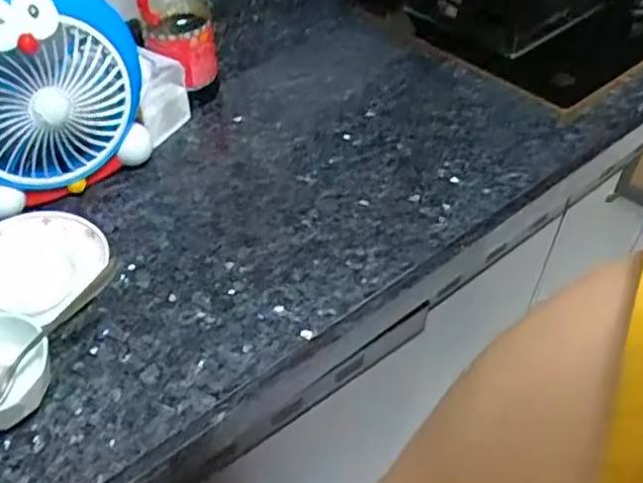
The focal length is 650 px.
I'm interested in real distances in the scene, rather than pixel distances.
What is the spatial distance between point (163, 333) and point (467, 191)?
398 mm

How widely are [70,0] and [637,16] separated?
857 mm

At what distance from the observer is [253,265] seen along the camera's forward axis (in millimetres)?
725

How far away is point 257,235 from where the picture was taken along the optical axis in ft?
2.48

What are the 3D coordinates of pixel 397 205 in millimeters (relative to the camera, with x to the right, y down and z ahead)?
(91, -43, 797)

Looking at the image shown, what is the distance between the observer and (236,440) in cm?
68.3

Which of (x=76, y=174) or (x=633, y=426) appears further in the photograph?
(x=76, y=174)

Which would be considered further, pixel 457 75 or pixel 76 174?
pixel 457 75

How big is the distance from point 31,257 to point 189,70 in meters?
0.36

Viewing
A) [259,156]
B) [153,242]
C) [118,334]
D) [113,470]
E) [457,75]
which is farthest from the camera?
[457,75]

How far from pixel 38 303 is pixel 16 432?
13.9cm

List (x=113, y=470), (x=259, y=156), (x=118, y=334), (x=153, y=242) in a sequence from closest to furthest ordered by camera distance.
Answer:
1. (x=113, y=470)
2. (x=118, y=334)
3. (x=153, y=242)
4. (x=259, y=156)

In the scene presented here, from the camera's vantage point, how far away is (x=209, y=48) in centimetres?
88.5

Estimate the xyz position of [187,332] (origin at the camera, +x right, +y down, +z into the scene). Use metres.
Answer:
(-0.139, 0.094, 0.664)

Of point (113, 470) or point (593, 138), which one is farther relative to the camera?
point (593, 138)

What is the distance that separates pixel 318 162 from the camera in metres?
0.84

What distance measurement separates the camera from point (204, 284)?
708mm

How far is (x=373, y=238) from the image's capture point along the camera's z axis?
2.477ft

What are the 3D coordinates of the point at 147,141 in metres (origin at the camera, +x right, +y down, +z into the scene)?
(-0.226, -0.131, 0.835)

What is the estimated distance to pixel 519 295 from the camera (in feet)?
3.35

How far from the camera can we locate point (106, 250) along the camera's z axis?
71.4cm

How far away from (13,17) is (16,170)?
174mm

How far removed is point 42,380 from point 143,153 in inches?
14.20
